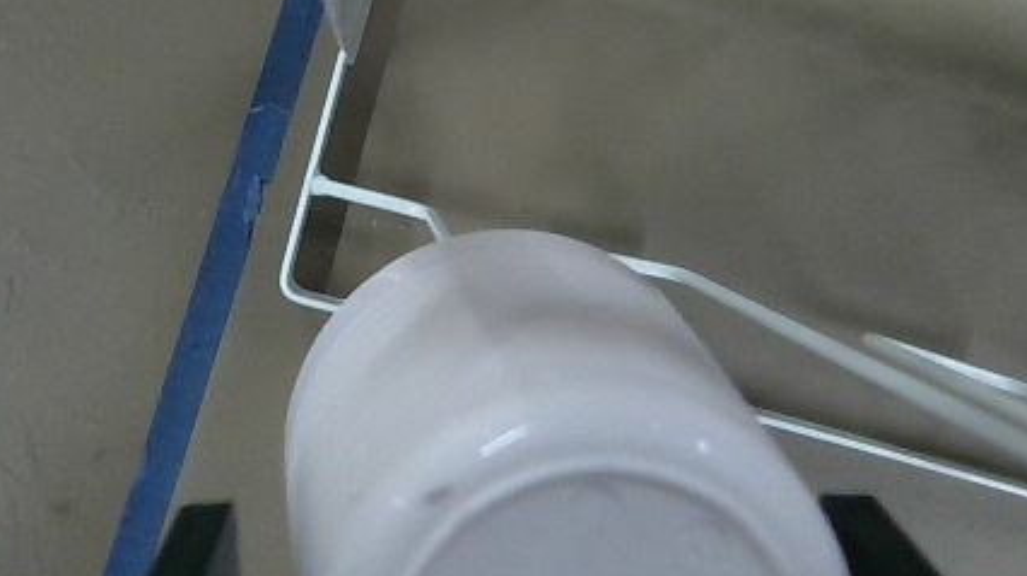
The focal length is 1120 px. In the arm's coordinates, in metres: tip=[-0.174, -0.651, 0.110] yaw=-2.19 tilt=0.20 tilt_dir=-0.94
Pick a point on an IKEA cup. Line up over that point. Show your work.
IKEA cup: pixel (555, 519)
Spot straight below the gripper: (521, 538)
Offset right in the picture ≈ -0.002 m
Offset up in the picture ≈ 0.015 m
Picture right, in the arm's axes = (cos(yaw), sin(yaw)) = (cos(-2.19), sin(-2.19)) = (-0.580, -0.814)
Picture up, in the arm's axes = (-sin(yaw), cos(yaw)) = (0.814, -0.580)
Move = offset right · picture right + offset up · picture up = -0.002 · (-0.580, -0.814) + 0.015 · (0.814, -0.580) = (0.013, -0.007) m
Goal = tip + move = (-0.174, -0.651) + (0.013, -0.007) = (-0.161, -0.658) m
Length of the move = √(0.013² + (-0.007)²) = 0.015 m
Lined up already (within 0.02 m)? 0.015 < 0.02, so yes
